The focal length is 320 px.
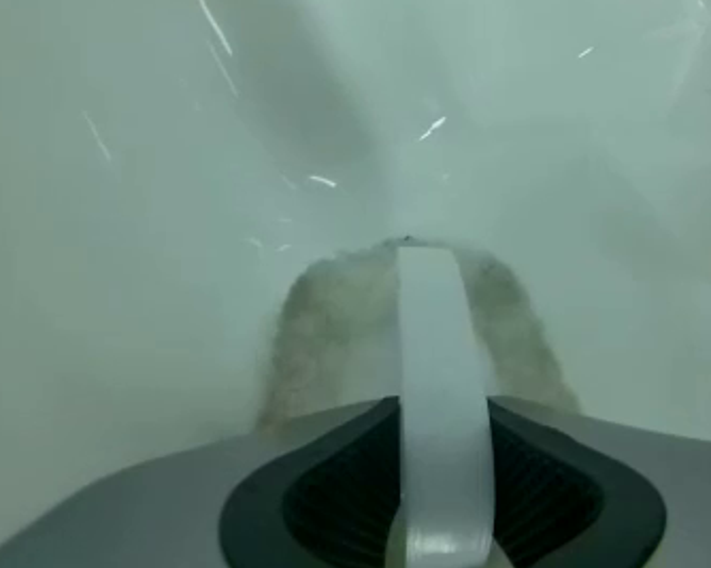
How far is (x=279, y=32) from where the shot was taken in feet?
0.756

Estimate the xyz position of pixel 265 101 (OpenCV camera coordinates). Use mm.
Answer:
(-80, -148, 244)

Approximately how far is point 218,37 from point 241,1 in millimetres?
42

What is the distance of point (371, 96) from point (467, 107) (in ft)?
0.380

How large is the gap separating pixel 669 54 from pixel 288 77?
0.744 metres

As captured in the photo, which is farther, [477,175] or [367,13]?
[477,175]

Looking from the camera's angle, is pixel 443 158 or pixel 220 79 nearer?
pixel 220 79

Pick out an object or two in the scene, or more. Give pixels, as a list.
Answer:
- cloth [324,330]

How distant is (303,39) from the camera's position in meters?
0.239

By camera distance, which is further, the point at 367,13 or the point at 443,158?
the point at 443,158

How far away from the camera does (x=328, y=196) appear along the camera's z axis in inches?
11.39

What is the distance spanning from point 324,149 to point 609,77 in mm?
468

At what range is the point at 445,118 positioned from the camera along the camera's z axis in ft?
1.012

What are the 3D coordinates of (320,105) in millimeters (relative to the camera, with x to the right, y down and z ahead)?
(-37, -158, 266)

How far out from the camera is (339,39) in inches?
9.82

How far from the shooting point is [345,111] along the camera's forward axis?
0.277 m

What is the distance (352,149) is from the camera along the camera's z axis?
290 millimetres

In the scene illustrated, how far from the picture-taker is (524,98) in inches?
12.75
